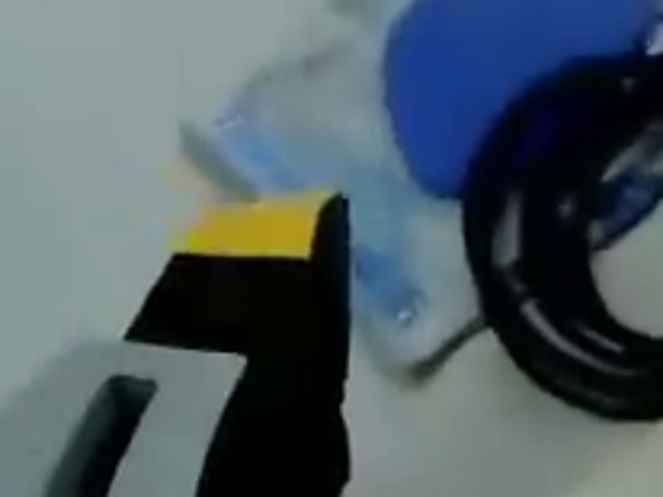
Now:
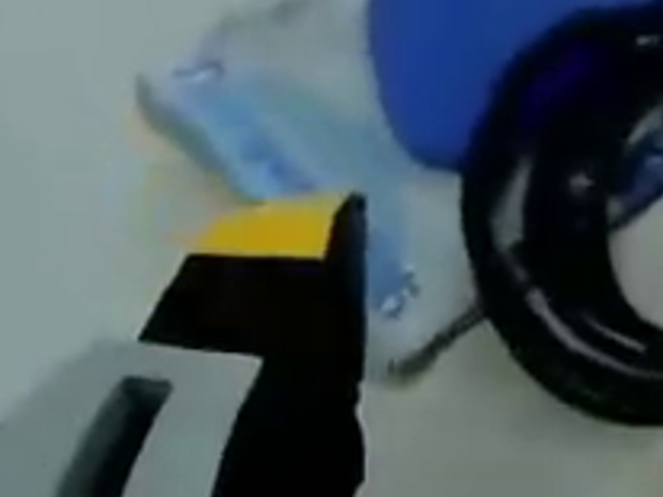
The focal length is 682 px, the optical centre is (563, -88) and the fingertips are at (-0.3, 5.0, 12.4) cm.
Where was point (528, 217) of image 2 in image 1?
[524, 239]
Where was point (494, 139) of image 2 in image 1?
[491, 173]
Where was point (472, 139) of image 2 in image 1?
[470, 172]
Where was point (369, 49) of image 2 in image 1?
[386, 99]
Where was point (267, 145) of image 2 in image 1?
[291, 179]
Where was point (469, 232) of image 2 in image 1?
[471, 253]
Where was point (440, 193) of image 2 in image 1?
[446, 220]
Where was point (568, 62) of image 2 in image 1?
[557, 105]
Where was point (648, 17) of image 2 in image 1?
[629, 63]
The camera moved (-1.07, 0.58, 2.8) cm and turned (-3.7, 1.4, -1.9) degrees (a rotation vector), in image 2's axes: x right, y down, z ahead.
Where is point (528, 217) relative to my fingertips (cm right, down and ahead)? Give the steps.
Match in image 1: (524, 239)
Lens distortion: too large to triangulate
Estimated depth ≈ 15.7 cm
Right of the camera ≈ -0.9 cm
Down from the camera ≈ 7.6 cm
From the fingertips = (right, down, depth) - fingertips = (-0.9, 7.6, 15.7) - (-0.3, 5.0, 12.4) = (-0.6, 2.6, 3.3) cm
Would the fingertips close on that exact spot? no
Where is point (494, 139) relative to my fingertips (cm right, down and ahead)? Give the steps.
Match in image 1: (491, 173)
Lens distortion: too large to triangulate
Estimated depth ≈ 16.4 cm
Right of the camera ≈ -1.7 cm
Down from the camera ≈ 5.7 cm
From the fingertips = (right, down, depth) - fingertips = (-1.7, 5.7, 16.4) - (-0.3, 5.0, 12.4) = (-1.4, 0.7, 4.0) cm
Would the fingertips close on that exact spot? no
